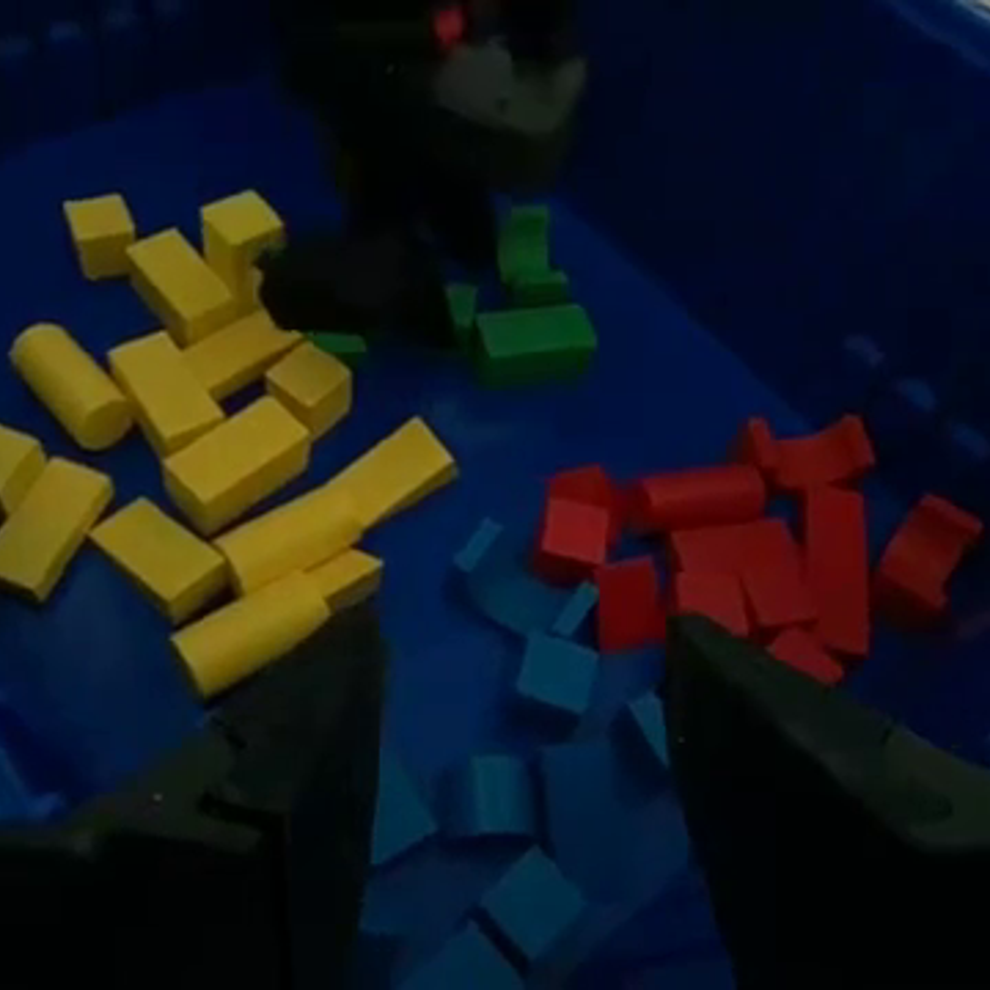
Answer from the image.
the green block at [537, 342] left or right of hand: right
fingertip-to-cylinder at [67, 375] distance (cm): 35.6
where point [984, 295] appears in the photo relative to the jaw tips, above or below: above
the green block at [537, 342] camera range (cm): 46.3
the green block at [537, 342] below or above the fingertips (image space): above
